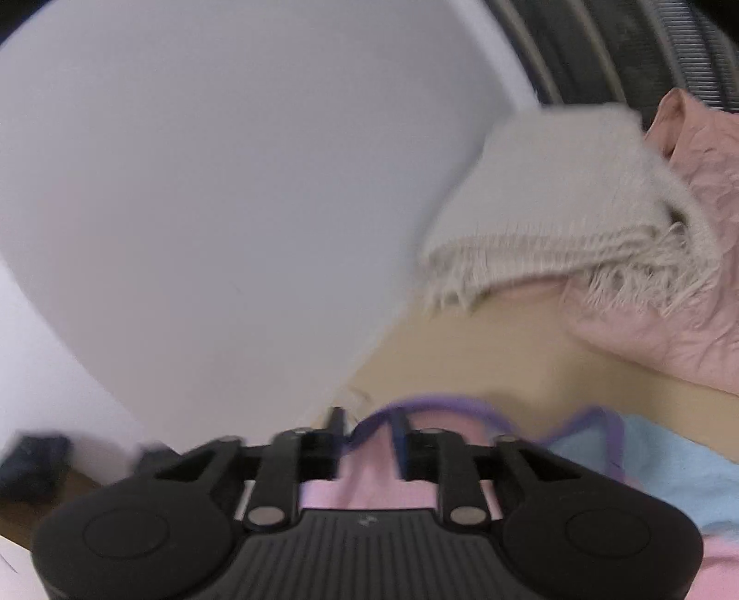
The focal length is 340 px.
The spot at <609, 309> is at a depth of 243 millimeters.
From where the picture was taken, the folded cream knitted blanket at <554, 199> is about 282 millimeters away.
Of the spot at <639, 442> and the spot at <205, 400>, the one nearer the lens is the spot at <639, 442>.
